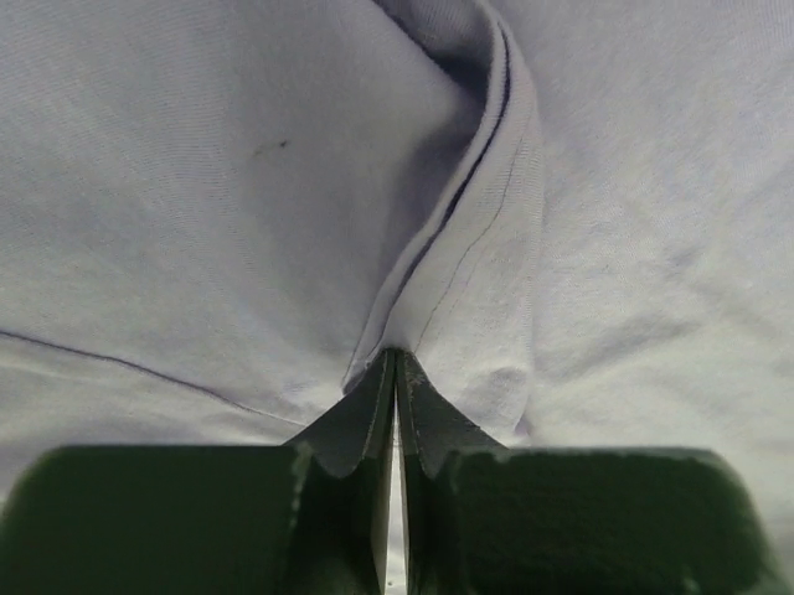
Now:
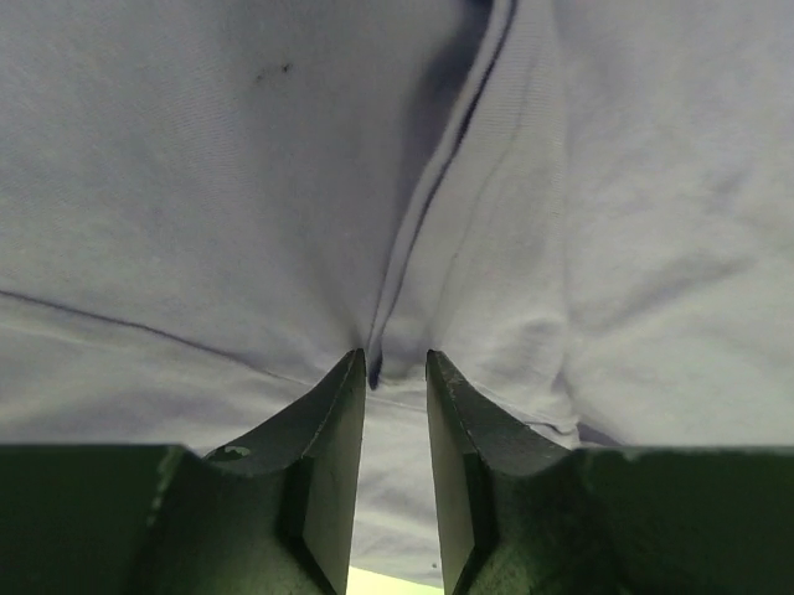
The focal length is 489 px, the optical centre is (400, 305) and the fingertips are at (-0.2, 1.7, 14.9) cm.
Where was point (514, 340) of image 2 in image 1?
[483, 384]
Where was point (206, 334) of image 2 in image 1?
[182, 368]
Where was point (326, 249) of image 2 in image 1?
[309, 299]
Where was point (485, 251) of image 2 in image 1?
[462, 304]
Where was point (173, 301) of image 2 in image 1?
[150, 337]
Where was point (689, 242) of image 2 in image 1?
[646, 304]
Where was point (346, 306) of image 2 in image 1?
[324, 349]
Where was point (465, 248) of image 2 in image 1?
[444, 302]
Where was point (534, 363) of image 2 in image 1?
[500, 407]
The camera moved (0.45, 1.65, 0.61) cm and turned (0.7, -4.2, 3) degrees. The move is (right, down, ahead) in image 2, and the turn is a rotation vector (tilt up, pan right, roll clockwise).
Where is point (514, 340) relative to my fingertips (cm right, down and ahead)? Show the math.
Same point in image 1: (483, 384)
Lens distortion: small
Without the rotation = (483, 384) rotated by (-0.7, 4.2, -3) degrees = (525, 386)
Parallax in y = 386 - 340 = 46 px
Pixels from centre = 386 - 305 = 81 px
Depth = (focal length * move down - pixels from centre * move ahead) / parallax = (489 * 1.65 - 81 * 0.61) / 46 = (806.85 - 49.41) / 46 = 757.44 / 46 = 16.5 cm
Right of the camera = (x - centre x) * depth / focal length = (514 - 400) * 16.5 / 489 = 3.8 cm
Down from the camera = (y - centre y) * depth / focal length = (340 - 305) * 16.5 / 489 = 1.2 cm
Offset = (right, down, depth) - fingertips = (3.8, 1.2, 16.5) - (-0.2, 1.7, 14.9) = (4.0, -0.5, 1.6) cm
Between the fingers? maybe
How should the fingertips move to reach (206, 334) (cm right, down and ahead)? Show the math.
Same point in image 1: (182, 368)
Lens distortion: small
Without the rotation = (182, 368) rotated by (-0.7, 4.2, -3) degrees = (227, 382)
Parallax in y = 382 - 334 = 48 px
Pixels from centre = 382 - 305 = 77 px
Depth = (focal length * move down - pixels from centre * move ahead) / parallax = (489 * 1.65 - 77 * 0.61) / 48 = (806.85 - 46.97) / 48 = 759.88 / 48 = 15.8 cm
Right of the camera = (x - centre x) * depth / focal length = (206 - 400) * 15.8 / 489 = -6.3 cm
Down from the camera = (y - centre y) * depth / focal length = (334 - 305) * 15.8 / 489 = 0.9 cm
Offset = (right, down, depth) - fingertips = (-6.3, 0.9, 15.8) - (-0.2, 1.7, 14.9) = (-6.1, -0.8, 0.9) cm
Between the fingers? no
